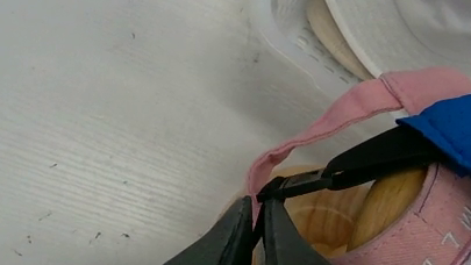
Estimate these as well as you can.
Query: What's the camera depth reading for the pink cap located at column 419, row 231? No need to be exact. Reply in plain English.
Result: Maybe 5 inches.
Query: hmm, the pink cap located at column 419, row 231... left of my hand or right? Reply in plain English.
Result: Right.
